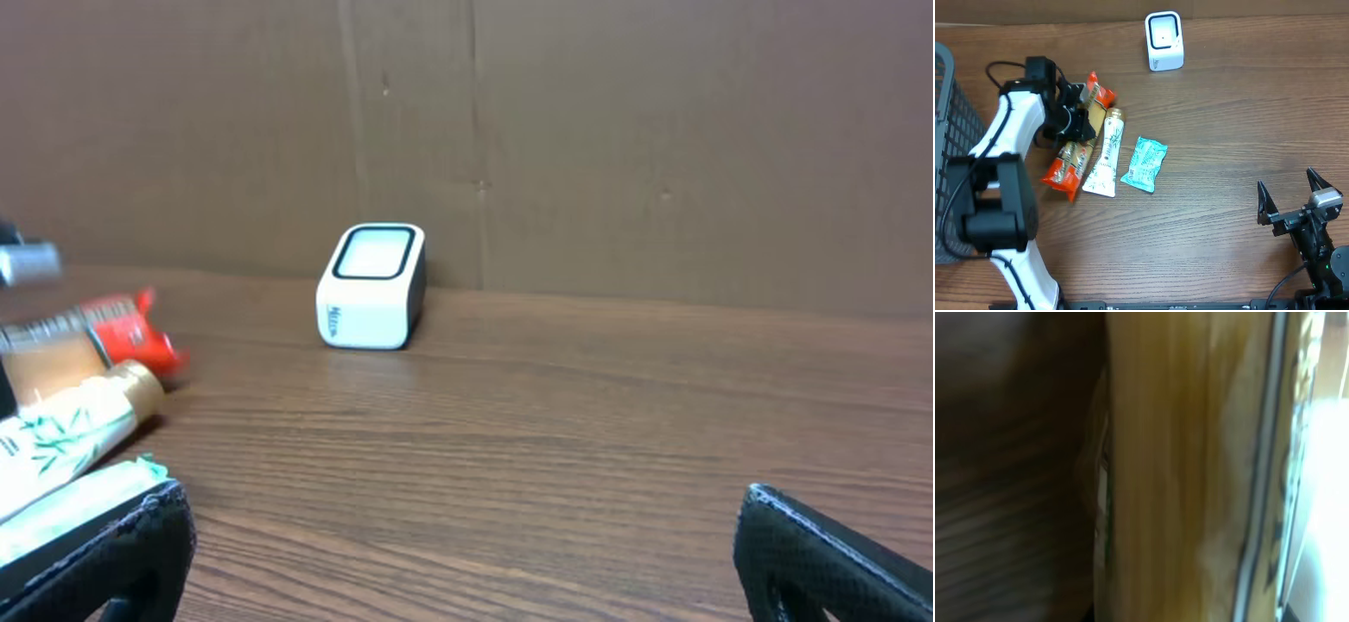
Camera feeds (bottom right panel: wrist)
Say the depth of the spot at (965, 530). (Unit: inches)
Roughly 4.5 inches from the viewpoint.
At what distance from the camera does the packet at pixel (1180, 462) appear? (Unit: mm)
It's 58 millimetres away.
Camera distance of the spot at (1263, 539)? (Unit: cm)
It's roughly 6.1 centimetres from the lens.
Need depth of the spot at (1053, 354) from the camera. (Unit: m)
It's roughly 0.104 metres from the lens.
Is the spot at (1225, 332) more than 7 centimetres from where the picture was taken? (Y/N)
N
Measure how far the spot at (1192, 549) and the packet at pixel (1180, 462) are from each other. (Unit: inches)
I get 0.6 inches.
